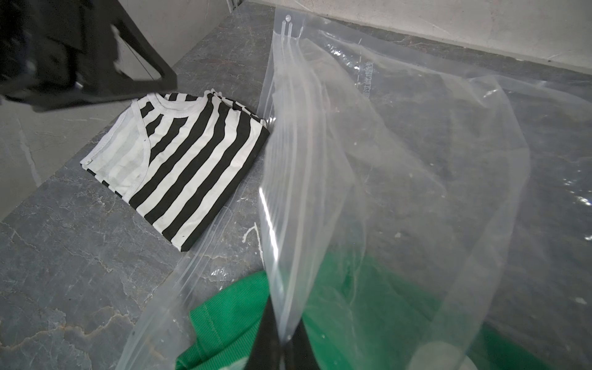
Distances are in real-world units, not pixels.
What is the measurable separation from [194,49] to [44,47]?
1.220ft

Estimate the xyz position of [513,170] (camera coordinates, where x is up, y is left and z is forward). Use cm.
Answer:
(1.4, -24.1, 22.0)

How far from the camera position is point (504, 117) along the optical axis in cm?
24.7

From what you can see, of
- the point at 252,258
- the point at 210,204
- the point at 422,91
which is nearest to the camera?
the point at 252,258

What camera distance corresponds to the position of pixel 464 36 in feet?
1.055

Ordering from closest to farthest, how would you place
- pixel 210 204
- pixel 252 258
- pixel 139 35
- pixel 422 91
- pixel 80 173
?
1. pixel 139 35
2. pixel 252 258
3. pixel 210 204
4. pixel 422 91
5. pixel 80 173

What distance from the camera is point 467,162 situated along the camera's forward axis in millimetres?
231

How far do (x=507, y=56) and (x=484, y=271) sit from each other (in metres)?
0.277

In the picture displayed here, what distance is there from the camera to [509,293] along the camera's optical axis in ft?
0.582

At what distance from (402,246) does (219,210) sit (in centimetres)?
20.5

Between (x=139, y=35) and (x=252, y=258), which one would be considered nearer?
(x=139, y=35)

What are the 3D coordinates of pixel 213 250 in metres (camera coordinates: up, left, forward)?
(-0.069, 0.083, 0.235)

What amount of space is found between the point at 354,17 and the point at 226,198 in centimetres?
39.9

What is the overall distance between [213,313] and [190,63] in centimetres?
40.7

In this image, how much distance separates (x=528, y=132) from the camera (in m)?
0.235

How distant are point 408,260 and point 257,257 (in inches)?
5.93

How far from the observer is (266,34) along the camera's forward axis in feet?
1.310

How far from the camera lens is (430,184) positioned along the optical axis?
0.227 m

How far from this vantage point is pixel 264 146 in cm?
28.5

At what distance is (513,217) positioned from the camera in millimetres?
202

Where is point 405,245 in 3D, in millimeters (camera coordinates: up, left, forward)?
(-56, -118, 206)

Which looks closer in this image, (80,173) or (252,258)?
(252,258)

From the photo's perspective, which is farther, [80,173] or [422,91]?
[80,173]
